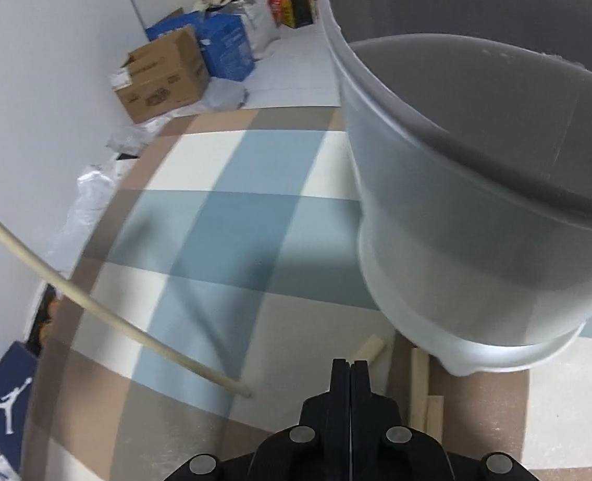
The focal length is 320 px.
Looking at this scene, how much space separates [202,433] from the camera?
0.400 ft

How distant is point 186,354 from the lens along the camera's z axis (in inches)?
5.76

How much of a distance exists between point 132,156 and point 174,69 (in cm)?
31.4

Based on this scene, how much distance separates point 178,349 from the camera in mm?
149

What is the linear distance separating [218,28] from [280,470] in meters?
1.27

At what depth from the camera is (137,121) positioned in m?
0.95

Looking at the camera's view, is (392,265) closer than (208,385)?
Yes

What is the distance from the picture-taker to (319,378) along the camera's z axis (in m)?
0.13

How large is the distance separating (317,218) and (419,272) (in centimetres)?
10.2

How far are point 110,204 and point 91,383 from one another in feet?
0.47

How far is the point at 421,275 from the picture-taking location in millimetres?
77

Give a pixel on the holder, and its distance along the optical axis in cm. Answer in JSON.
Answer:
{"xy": [498, 217], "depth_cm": 4.3}

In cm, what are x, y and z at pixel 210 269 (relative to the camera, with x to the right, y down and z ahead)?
(-4.7, 1.5, 17.1)

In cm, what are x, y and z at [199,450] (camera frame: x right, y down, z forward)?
(-4.8, 9.1, 11.8)

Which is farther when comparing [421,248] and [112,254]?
[112,254]

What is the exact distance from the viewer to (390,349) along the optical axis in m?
0.12

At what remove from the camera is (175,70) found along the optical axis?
827 millimetres

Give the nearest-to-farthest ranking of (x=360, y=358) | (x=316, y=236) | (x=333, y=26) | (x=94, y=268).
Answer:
(x=333, y=26), (x=360, y=358), (x=316, y=236), (x=94, y=268)
